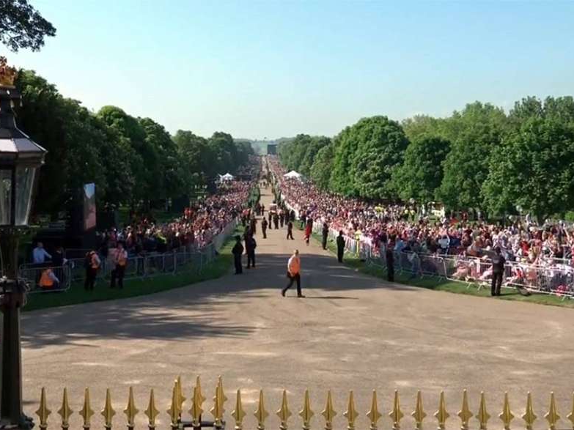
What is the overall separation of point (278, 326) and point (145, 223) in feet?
78.4

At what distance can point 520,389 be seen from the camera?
40.7 ft

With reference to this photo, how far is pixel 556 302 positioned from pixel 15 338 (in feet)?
62.1

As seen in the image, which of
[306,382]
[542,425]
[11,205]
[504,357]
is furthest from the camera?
[504,357]

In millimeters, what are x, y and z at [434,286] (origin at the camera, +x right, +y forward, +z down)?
(5022, 26868, 2451)

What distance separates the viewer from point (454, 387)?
12.5 metres

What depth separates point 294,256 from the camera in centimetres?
2369

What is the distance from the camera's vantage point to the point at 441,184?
7594cm

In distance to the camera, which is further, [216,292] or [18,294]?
[216,292]

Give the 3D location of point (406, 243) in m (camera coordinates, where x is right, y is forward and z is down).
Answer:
(4.84, 31.93, 1.16)

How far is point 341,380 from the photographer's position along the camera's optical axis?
510 inches

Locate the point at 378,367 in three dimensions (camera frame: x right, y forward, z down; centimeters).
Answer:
(163, 1400, 271)

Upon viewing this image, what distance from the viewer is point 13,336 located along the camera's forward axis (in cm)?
622

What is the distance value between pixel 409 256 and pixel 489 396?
18.3 metres

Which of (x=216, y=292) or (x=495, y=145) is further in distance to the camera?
(x=495, y=145)

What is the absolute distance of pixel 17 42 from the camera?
29.8 metres

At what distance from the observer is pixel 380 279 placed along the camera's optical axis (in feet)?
98.1

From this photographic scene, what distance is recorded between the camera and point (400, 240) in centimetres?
3156

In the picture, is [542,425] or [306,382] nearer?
[542,425]

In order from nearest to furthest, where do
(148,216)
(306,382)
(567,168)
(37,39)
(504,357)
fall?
(306,382) → (504,357) → (37,39) → (567,168) → (148,216)

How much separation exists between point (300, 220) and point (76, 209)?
4446 centimetres

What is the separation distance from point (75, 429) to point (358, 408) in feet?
12.9

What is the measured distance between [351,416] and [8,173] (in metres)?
3.62
